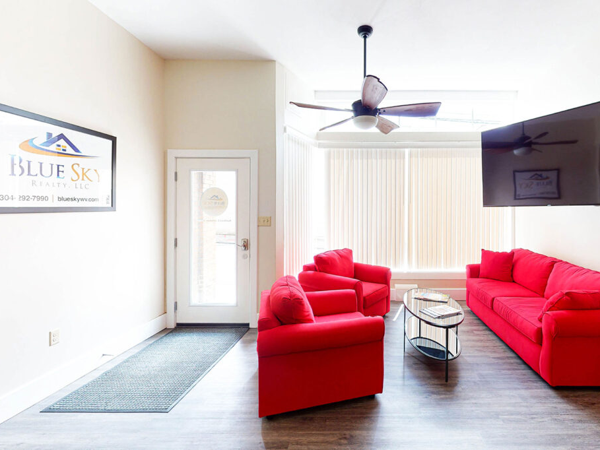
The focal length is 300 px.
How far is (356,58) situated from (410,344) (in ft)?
10.7

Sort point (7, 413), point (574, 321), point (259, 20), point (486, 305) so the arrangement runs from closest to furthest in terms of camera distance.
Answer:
point (7, 413) → point (574, 321) → point (259, 20) → point (486, 305)

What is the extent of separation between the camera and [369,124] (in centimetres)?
294

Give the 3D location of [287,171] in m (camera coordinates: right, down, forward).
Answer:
(-0.17, -0.68, 3.88)

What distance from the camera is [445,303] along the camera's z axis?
3037 mm

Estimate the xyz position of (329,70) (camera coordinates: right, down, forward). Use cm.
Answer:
(38, -200, 393)

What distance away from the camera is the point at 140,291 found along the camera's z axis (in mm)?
3207

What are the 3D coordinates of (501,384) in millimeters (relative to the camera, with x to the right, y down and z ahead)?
(1603, 1276, 2490)

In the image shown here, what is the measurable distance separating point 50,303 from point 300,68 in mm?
3625

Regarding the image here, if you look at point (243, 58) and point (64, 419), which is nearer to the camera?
point (64, 419)

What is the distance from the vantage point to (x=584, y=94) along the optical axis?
11.0ft

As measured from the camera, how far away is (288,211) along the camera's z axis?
12.8ft

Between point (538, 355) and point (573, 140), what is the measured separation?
1980mm

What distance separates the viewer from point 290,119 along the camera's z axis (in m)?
3.96

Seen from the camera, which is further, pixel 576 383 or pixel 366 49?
pixel 366 49

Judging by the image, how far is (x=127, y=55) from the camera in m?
2.98

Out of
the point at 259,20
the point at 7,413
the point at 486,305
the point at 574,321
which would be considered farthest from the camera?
the point at 486,305

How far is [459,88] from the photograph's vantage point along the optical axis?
14.9 ft

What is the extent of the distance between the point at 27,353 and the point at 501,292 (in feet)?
14.3

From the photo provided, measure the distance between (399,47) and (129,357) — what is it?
426 cm

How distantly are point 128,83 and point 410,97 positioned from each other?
383cm

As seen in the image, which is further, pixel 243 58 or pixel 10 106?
pixel 243 58

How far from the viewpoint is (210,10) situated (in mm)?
2701
